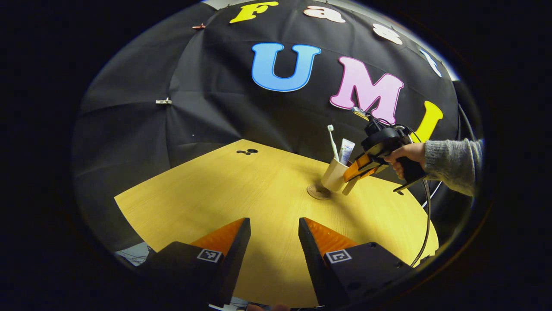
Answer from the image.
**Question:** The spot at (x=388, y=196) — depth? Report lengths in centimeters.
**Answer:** 47.9 centimeters

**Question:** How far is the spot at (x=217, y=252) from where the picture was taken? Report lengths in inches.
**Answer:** 2.8 inches

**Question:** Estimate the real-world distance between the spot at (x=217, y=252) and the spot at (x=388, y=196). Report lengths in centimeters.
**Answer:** 72.5 centimeters

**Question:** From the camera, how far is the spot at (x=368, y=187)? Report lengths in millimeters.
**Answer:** 536 millimeters

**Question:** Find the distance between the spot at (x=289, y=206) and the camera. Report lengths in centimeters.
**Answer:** 35.4 centimeters

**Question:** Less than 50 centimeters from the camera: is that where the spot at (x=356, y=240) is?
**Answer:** Yes

